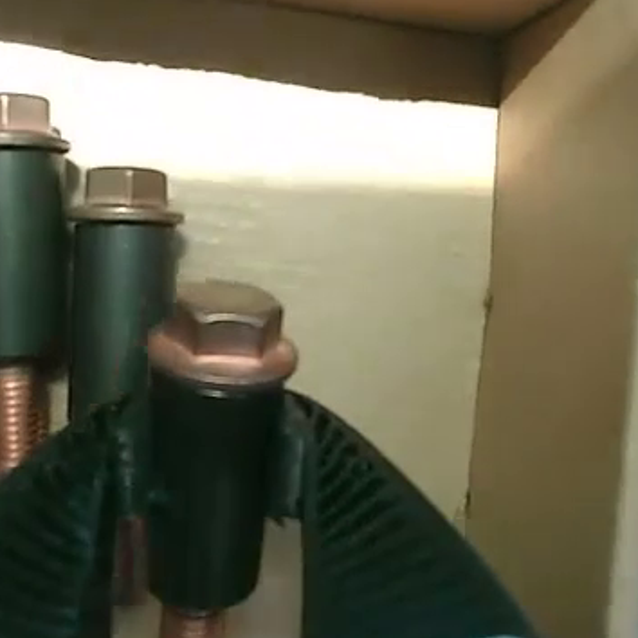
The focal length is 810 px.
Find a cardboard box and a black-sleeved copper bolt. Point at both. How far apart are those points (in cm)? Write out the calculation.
Cardboard box: at (420, 143), depth ≈ 16.9 cm
Black-sleeved copper bolt: at (224, 359), depth ≈ 11.3 cm
Offset across the image ≈ 5.4 cm
Depth offset = 16.9 - 11.3 = 5.6 cm
Straight-line distance = sqrt(offset across the image^2 + depth offset^2) = sqrt(5.4^2 + 5.6^2) = 7.8 cm
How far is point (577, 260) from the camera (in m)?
0.136
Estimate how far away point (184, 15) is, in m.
0.162
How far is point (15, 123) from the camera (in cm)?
14.1
